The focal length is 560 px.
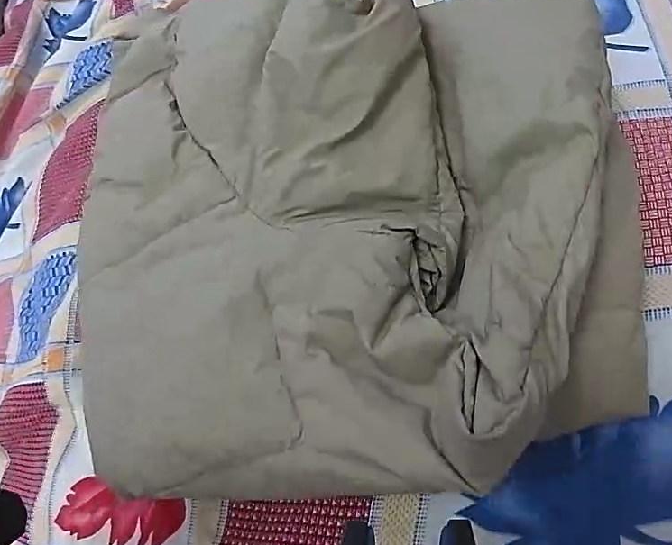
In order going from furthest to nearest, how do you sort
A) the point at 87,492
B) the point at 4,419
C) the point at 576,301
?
the point at 4,419 > the point at 87,492 > the point at 576,301

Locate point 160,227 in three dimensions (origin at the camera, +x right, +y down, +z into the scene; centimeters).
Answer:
(-8.9, -2.6, 27.3)

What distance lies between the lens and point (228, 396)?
20.5 centimetres

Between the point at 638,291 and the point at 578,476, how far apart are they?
0.092 meters

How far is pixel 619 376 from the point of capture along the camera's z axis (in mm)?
217

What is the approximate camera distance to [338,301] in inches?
7.93

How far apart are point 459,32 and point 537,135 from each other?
72mm

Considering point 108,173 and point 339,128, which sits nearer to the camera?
point 339,128

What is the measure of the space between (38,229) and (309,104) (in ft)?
1.326

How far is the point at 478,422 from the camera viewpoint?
160 millimetres

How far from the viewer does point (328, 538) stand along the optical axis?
27.0 centimetres

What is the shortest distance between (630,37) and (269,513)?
386 millimetres

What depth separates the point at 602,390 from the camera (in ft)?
0.715

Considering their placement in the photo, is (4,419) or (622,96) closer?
(622,96)

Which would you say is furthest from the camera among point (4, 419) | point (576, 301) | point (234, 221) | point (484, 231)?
point (4, 419)

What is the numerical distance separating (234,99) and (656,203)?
0.224 m

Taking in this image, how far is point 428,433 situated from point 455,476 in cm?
1.7

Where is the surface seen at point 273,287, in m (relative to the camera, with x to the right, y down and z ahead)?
(-0.024, 0.006, 0.217)

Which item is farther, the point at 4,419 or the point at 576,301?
the point at 4,419

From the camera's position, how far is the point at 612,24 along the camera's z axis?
328 millimetres

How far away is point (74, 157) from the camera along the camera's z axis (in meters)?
0.528

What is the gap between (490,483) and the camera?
0.523 ft

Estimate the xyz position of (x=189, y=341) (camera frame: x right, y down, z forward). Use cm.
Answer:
(-6.2, 2.7, 22.8)
